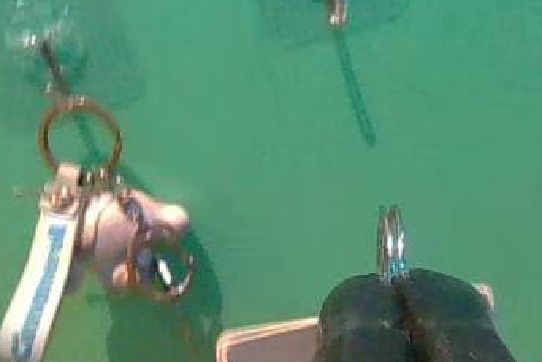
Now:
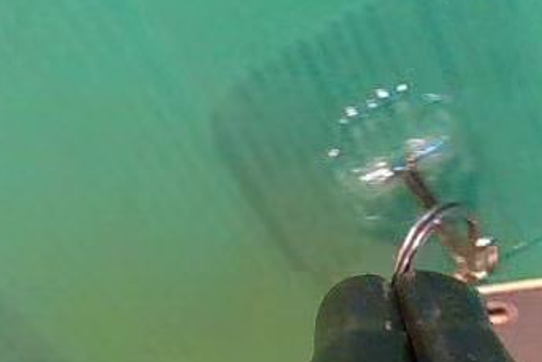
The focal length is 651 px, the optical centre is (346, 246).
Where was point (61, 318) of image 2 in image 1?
out of view
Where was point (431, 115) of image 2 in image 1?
out of view
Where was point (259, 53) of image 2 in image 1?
out of view
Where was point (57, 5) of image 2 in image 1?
out of view
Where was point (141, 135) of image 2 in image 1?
out of view
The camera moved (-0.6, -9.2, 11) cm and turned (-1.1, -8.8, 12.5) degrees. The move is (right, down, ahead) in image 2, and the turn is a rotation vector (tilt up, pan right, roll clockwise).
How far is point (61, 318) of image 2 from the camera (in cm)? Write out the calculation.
In image 1: out of view, so can't triangulate
Depth by eye ≈ 11.9 cm
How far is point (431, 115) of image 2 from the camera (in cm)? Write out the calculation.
In image 1: out of view, so can't triangulate
Depth by eye ≈ 11.0 cm
